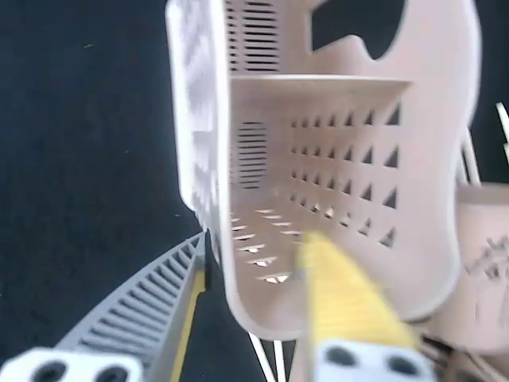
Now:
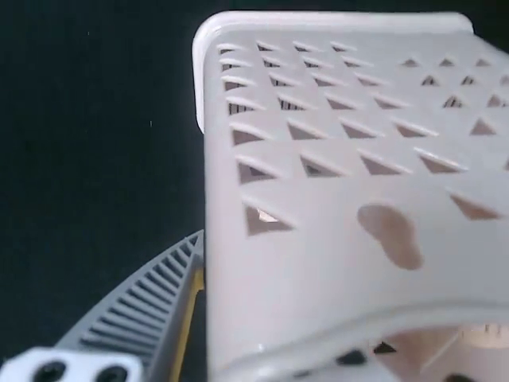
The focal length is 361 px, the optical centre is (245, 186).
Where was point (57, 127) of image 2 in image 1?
[104, 214]
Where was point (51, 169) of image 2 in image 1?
[97, 250]
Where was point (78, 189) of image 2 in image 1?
[119, 266]
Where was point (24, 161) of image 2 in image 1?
[74, 244]
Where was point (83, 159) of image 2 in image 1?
[124, 240]
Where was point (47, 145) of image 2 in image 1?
[95, 229]
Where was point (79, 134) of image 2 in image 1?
[122, 218]
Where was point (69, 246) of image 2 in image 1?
hidden
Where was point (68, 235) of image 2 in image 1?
hidden
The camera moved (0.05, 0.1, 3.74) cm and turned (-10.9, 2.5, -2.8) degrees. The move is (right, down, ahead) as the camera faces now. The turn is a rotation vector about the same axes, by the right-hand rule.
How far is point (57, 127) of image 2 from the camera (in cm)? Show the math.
In image 1: (104, 214)
Lens distortion: small
With the camera's turn undone = (104, 214) rotated by (10.9, -2.5, 2.8) degrees = (85, 137)
Shift in x = 85 - 57 = 28 px
Pixels from centre = 85 - 245 = -160 px
Depth = (focal length * move right - pixels from centre * move ahead) / shift = (361 * 0.05 - (-160) * 3.74) / 28 = (18.05 - (-598.4)) / 28 = 616.45 / 28 = 22.0 cm
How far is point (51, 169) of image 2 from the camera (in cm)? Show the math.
In image 1: (97, 250)
Lens distortion: small
With the camera's turn undone = (97, 250) rotated by (10.9, -2.5, 2.8) degrees = (79, 174)
Shift in x = 79 - 51 = 28 px
Pixels from centre = 79 - 245 = -166 px
Depth = (focal length * move right - pixels from centre * move ahead) / shift = (361 * 0.05 - (-166) * 3.74) / 28 = (18.05 - (-620.84)) / 28 = 638.89 / 28 = 22.8 cm
